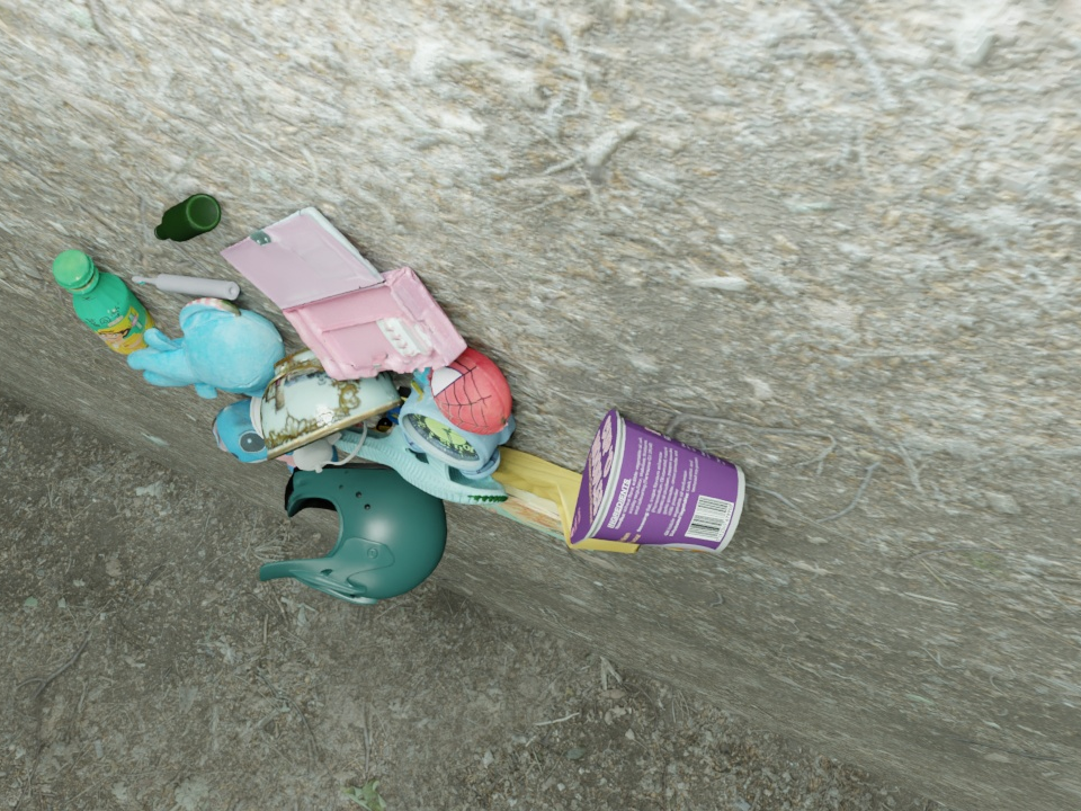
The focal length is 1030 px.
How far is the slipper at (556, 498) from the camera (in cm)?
120.9
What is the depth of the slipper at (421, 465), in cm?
123.8
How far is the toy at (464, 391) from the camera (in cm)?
95.2
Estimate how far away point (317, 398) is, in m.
1.051
